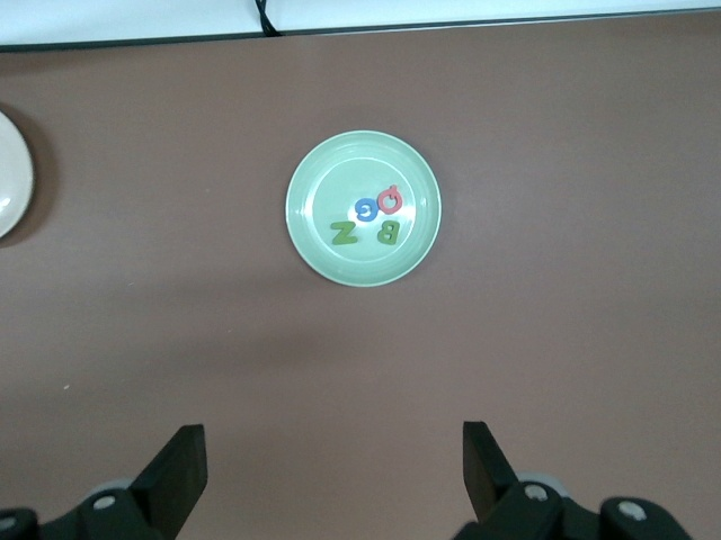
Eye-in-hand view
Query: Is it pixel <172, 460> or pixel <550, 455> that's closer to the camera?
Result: Pixel <172, 460>.
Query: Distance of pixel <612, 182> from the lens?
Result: 0.572 m.
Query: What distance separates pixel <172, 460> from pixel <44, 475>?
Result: 0.662 m.
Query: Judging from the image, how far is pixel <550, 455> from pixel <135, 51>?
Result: 0.778 m.
